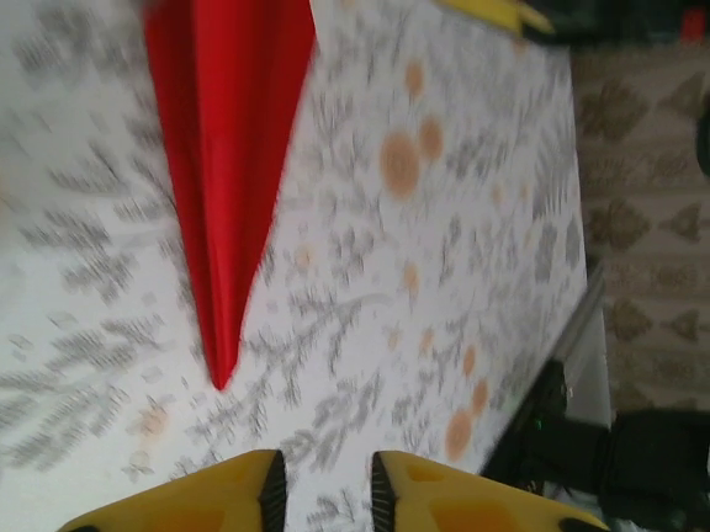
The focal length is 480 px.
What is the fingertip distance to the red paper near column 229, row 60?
The gap is 15.4 centimetres.
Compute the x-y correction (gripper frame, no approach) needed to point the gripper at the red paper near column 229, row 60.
Move the gripper 3.6 centimetres to the left and 7.3 centimetres up.
